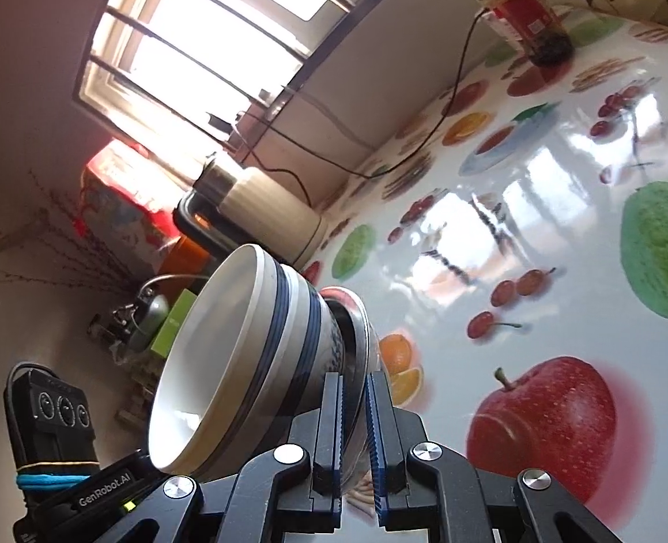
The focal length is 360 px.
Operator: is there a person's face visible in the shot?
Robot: no
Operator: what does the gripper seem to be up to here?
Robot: handling a stack of dishes
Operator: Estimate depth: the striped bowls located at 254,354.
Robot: About 10.7 cm.
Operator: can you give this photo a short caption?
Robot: gripper and bowls by a sunny window
